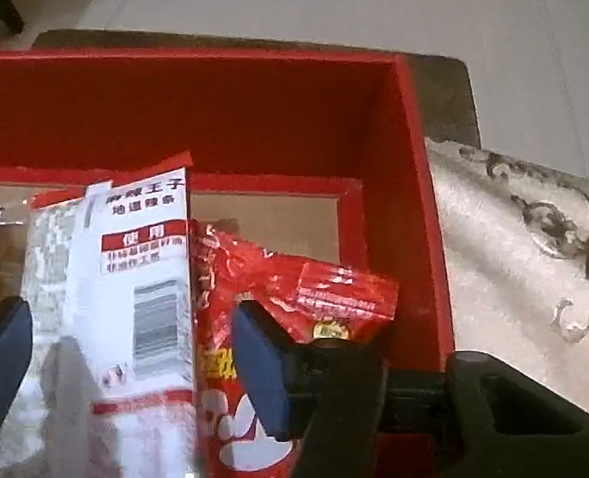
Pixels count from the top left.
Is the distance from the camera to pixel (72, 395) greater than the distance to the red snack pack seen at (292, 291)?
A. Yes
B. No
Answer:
B
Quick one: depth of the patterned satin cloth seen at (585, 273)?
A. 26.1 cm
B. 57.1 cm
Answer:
A
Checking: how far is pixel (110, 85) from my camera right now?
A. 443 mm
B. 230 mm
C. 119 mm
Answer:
B
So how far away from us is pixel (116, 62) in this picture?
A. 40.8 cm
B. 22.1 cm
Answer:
B
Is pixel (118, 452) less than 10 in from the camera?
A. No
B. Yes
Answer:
B
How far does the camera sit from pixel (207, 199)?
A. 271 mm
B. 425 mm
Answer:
A
